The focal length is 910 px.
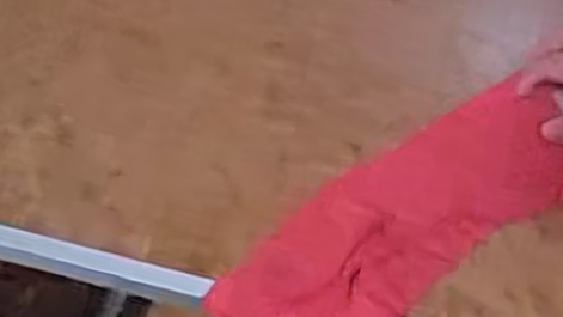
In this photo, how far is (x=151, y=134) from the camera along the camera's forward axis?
0.643 metres

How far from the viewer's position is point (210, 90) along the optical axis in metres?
0.665

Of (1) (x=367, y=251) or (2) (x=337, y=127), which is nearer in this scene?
(1) (x=367, y=251)

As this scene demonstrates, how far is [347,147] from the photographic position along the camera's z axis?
62.7 centimetres

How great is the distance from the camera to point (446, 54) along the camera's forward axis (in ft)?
2.247

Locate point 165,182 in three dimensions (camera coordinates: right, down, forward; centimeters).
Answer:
(-7.6, 1.6, 61.8)

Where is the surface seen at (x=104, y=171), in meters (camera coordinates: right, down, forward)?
(-0.117, 0.009, 0.625)

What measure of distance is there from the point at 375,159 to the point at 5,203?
242mm

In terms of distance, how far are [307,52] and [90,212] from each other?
0.651ft

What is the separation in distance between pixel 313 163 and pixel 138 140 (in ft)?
0.399

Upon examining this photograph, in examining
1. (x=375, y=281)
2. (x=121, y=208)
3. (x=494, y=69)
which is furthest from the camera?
(x=494, y=69)

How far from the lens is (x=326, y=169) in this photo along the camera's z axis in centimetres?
62.2

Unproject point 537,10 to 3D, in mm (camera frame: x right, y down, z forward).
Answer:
(204, -119, 710)

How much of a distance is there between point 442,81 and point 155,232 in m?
0.234

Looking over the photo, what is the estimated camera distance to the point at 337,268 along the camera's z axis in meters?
0.553

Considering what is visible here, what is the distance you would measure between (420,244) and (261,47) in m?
0.209

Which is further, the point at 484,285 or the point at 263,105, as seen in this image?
the point at 263,105

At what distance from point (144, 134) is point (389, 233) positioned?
189 mm

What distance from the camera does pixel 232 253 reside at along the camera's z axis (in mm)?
582

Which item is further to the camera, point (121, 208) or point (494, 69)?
point (494, 69)

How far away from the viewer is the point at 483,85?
65.6cm

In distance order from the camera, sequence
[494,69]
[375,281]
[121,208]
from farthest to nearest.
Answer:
[494,69] → [121,208] → [375,281]

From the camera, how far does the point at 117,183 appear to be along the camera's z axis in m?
0.619
